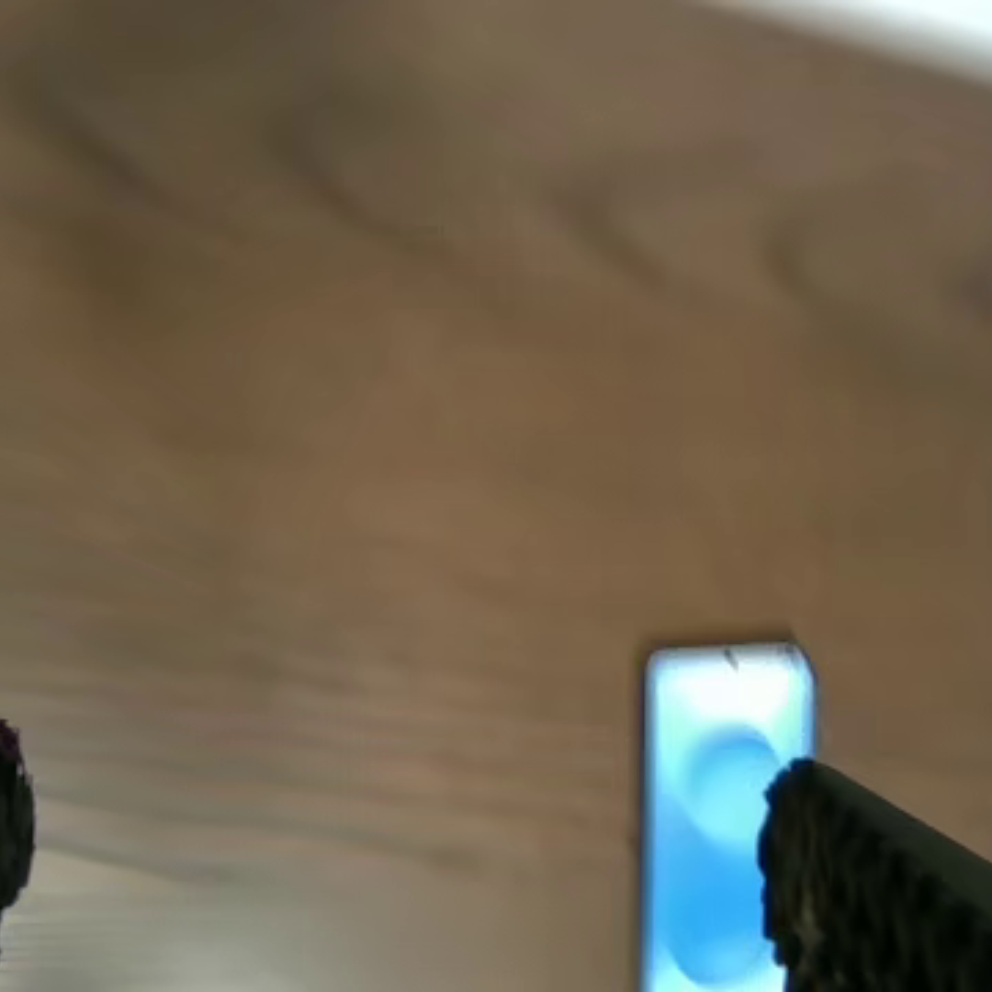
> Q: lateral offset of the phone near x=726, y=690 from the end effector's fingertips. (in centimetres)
Probably 12.4 cm to the right.
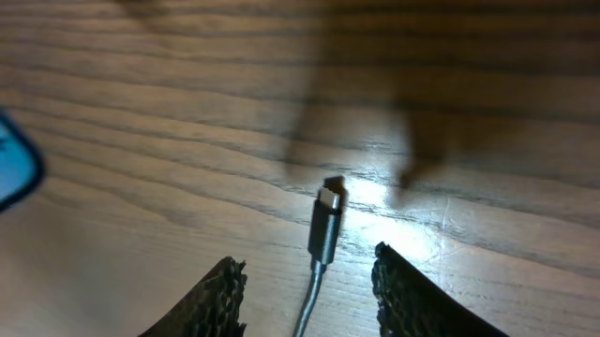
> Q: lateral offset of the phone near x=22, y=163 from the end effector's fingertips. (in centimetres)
Probably 15.8 cm to the left.
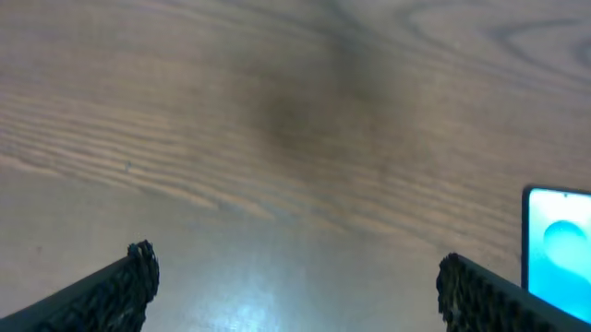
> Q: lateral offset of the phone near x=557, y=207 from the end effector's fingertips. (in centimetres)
Probably 25.7 cm to the right.
